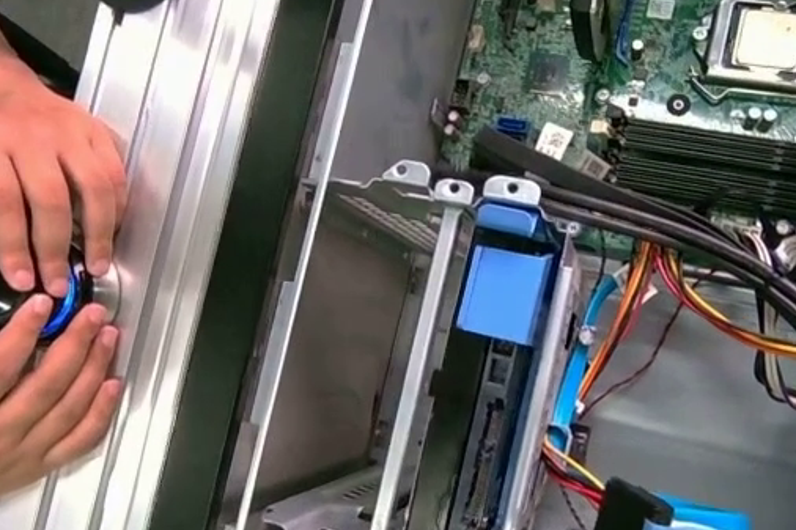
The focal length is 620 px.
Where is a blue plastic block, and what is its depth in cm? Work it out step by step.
Pixel: (507, 282)
Edges: (493, 336), (513, 252)
Size in the image = sqrt((513 - 493)**2 + (336 - 252)**2) = 86 px
Actual size ~ 2.6 cm
Distance = focal length * actual size / size in the image = 620 * 2.6 / 86 = 18.7 cm
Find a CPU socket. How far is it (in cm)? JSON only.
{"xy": [768, 46], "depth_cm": 31.1}
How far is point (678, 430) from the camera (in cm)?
32.4
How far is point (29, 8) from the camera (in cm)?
148.4
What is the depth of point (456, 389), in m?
0.190
